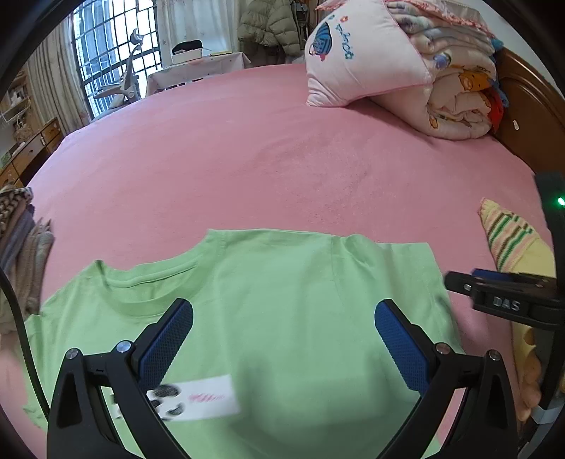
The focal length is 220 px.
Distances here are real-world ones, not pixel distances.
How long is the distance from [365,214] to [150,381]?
284 mm

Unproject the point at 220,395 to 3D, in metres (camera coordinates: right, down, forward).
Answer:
(-0.052, 0.132, 0.145)

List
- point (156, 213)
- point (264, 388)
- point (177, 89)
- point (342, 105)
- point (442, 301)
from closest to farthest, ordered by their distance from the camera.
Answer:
point (264, 388), point (442, 301), point (156, 213), point (342, 105), point (177, 89)

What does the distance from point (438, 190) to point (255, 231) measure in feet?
1.10

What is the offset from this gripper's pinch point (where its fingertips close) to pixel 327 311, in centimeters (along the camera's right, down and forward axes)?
(4.3, 3.3, 6.4)

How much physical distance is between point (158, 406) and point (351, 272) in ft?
0.78

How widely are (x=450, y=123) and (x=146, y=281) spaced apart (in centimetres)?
88.9

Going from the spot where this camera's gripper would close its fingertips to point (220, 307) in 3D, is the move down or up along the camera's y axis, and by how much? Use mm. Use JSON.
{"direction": "down", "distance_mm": 31}

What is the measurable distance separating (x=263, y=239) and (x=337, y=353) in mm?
146

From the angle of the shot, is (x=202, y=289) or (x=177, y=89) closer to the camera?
(x=202, y=289)

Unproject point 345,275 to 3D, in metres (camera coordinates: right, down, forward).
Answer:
(0.067, 0.037, 0.218)

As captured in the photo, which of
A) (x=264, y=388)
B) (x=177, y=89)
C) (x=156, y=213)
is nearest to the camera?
(x=264, y=388)

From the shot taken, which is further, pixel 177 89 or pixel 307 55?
pixel 177 89

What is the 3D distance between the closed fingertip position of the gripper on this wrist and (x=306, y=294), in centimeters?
8.2

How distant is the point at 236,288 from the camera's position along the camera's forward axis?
0.692 ft

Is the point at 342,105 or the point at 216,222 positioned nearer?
the point at 216,222

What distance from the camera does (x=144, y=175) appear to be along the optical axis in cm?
34.0

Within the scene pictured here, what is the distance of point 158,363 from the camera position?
0.07 meters

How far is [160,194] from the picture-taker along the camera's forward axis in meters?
0.30

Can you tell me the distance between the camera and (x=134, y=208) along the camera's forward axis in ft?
0.94

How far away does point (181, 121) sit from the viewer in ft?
1.64

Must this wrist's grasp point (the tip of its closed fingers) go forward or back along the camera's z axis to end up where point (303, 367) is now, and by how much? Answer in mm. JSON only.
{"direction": "forward", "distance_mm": 32}

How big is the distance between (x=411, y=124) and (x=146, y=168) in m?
0.69

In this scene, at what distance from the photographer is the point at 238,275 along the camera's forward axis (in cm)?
22.0

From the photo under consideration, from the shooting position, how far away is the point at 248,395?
0.15 metres

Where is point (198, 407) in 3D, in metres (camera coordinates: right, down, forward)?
(-0.071, 0.145, 0.135)

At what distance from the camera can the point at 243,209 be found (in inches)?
11.01
